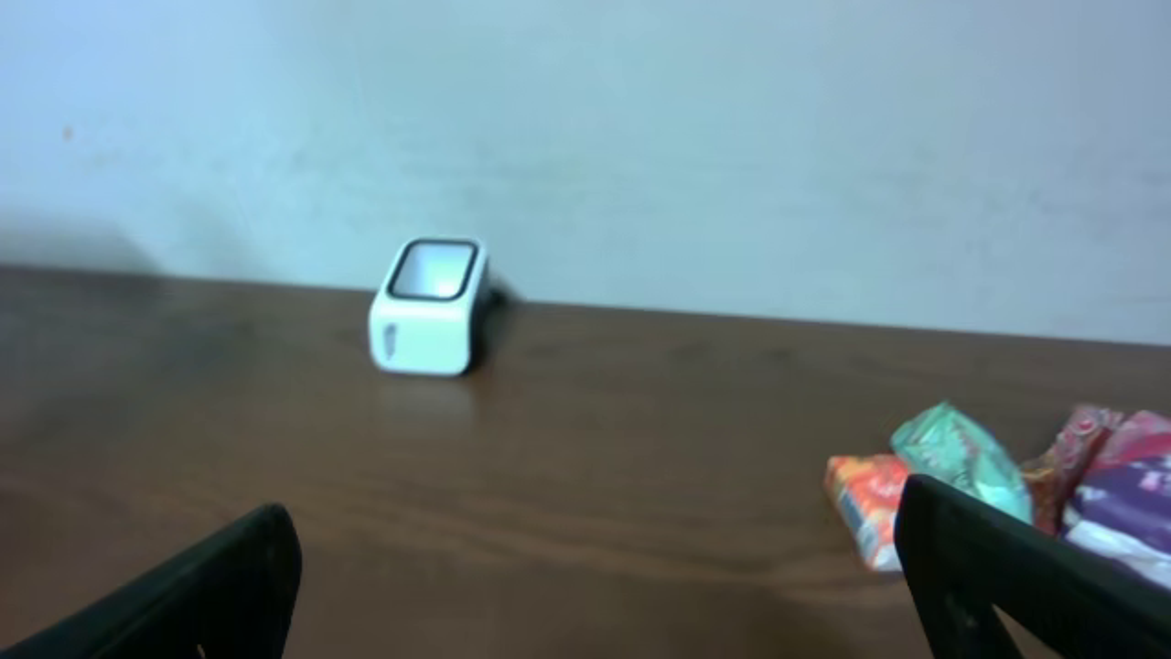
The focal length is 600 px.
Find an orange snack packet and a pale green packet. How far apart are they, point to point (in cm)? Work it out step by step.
Orange snack packet: pixel (864, 478), depth ≈ 37.4 cm
Pale green packet: pixel (945, 447), depth ≈ 37.1 cm
Gap across the image ≈ 5.4 cm
Depth gap = 37.4 - 37.1 = 0.3 cm
Distance = √(gap across the image² + depth gap²) = √(5.4² + 0.3²) = 5.4 cm
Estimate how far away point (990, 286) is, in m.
0.57
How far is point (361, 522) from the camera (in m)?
0.37
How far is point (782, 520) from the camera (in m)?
0.38
